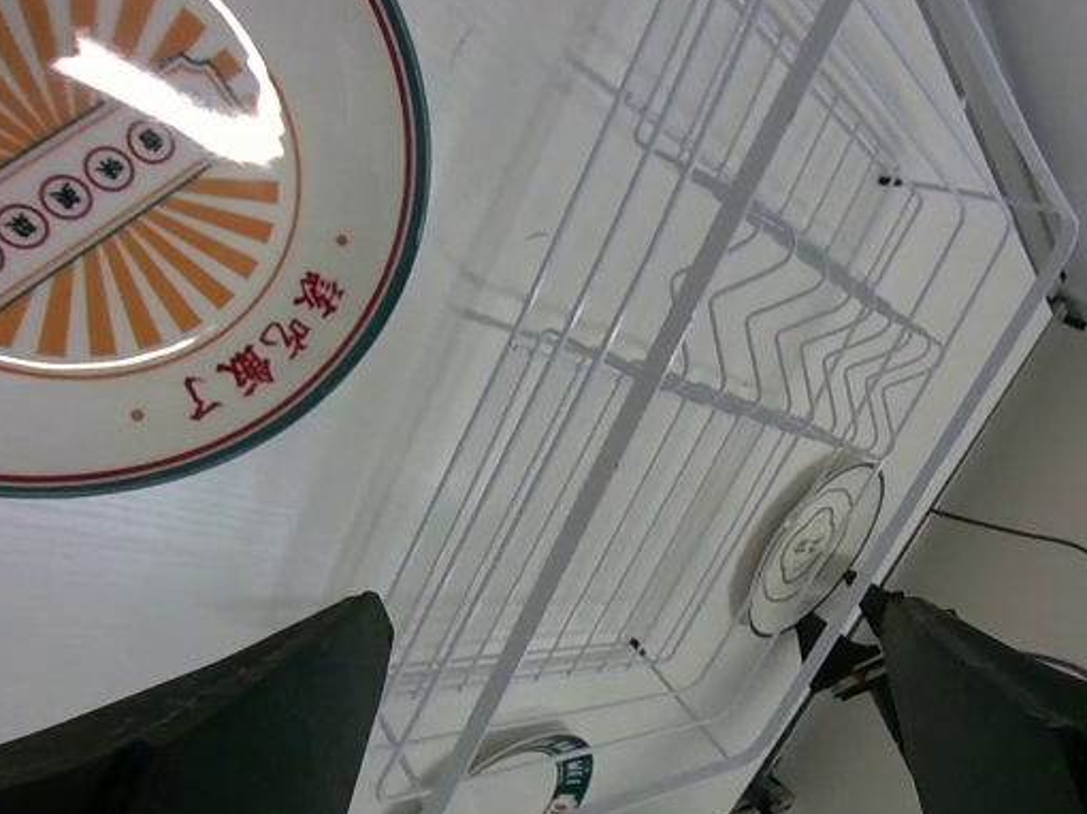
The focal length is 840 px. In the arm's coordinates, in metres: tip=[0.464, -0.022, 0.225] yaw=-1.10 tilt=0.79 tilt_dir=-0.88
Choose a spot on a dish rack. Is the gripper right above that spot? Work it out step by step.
Dish rack: at (776, 288)
Spot straight below the gripper: (179, 257)
Gap right in the picture ≈ 0.309 m
Gap up in the picture ≈ -0.121 m
Picture right, in the arm's axes = (cos(yaw), sin(yaw)) = (cos(-1.10), sin(-1.10)) = (0.454, -0.891)
Picture up, in the arm's axes = (-sin(yaw), cos(yaw)) = (0.891, 0.454)
Move = gap right × picture right + gap up × picture up = 0.309 × (0.454, -0.891) + (-0.121) × (0.891, 0.454) = (0.032, -0.330) m
Goal = tip + move = (0.464, -0.022) + (0.032, -0.330) = (0.496, -0.352) m
Distance to move = √(0.032² + (-0.330)²) = 0.332 m
Lined up (within 0.02 m)? 0.332 ≥ 0.02, so no
